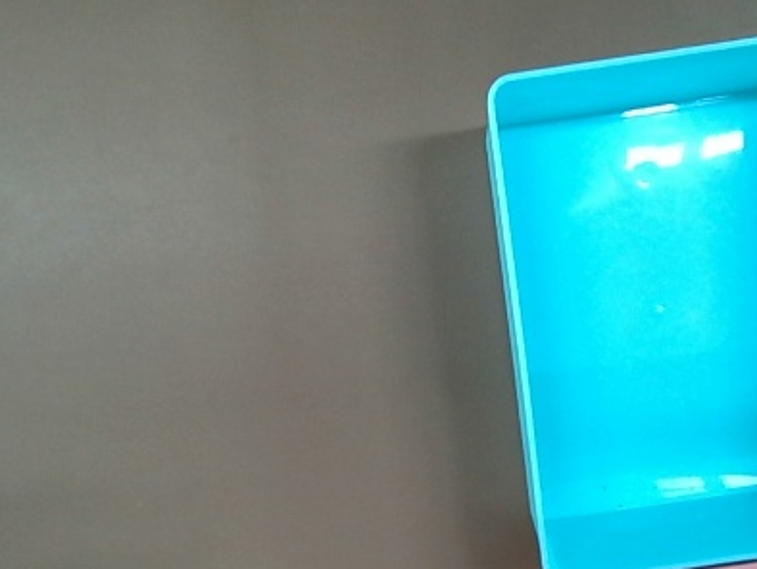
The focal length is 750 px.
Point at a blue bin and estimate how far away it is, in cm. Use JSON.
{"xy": [696, 200], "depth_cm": 54.3}
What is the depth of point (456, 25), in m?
0.52
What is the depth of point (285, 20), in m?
0.52
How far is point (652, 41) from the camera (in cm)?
52.5
